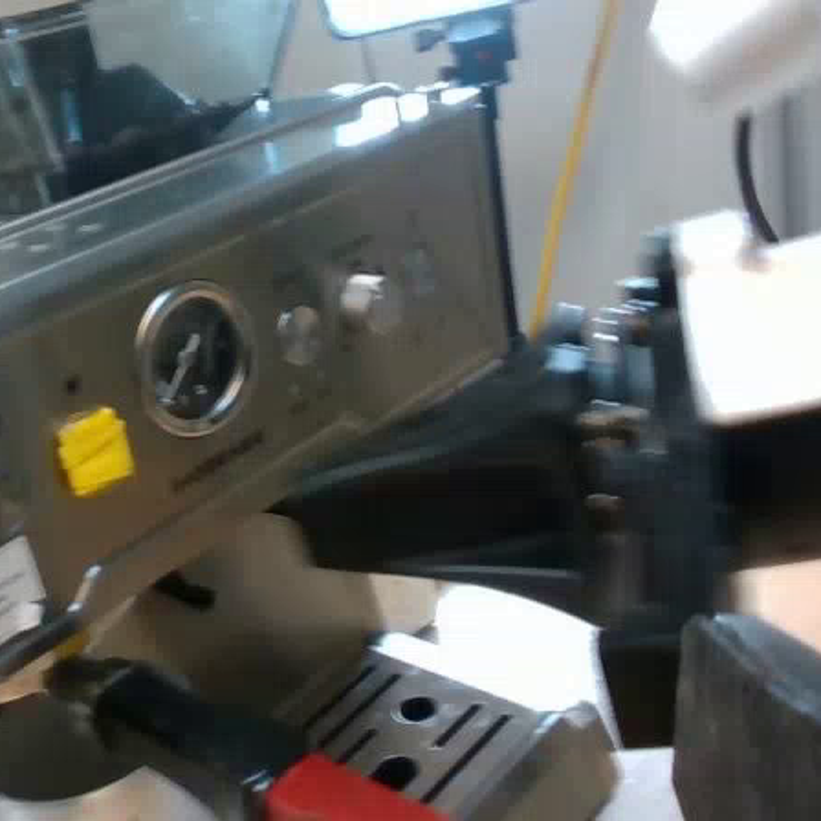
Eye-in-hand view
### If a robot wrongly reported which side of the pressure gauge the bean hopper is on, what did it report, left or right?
right

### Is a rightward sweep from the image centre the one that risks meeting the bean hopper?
no

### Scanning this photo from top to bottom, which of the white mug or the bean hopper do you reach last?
the white mug

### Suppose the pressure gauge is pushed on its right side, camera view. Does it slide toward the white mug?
yes

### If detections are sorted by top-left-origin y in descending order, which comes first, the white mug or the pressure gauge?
the white mug

